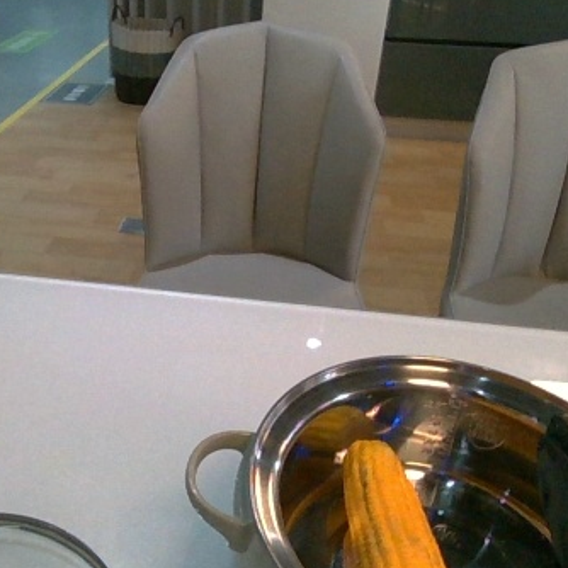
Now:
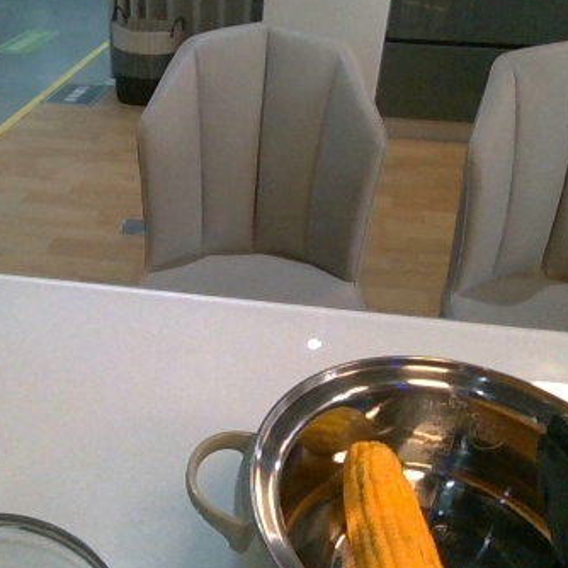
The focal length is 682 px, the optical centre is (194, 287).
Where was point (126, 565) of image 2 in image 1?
[125, 565]
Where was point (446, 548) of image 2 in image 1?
[446, 548]
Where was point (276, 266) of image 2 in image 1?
[275, 265]
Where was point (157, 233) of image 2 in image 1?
[156, 233]
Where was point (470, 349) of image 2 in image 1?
[470, 348]
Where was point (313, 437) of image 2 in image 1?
[313, 436]
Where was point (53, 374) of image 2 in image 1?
[52, 374]
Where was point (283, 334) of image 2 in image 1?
[282, 333]
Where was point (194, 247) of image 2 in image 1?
[193, 246]
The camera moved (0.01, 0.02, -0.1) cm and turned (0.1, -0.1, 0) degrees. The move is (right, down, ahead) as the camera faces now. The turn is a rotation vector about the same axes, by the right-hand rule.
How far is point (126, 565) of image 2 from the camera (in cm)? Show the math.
Same point in image 1: (125, 565)
Lens distortion: small
With the camera's turn undone = (125, 565) rotated by (-0.1, 0.1, 0) degrees = (126, 566)
Shift in y = 566 - 565 = 1 px, too small to triangulate
Depth ≈ 49.6 cm
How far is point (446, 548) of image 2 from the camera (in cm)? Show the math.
Same point in image 1: (446, 548)
Lens distortion: small
With the camera's turn undone = (446, 548) rotated by (-0.1, 0.1, 0) degrees = (448, 550)
Shift in x = 448 - 446 = 2 px, too small to triangulate
Depth ≈ 46.0 cm
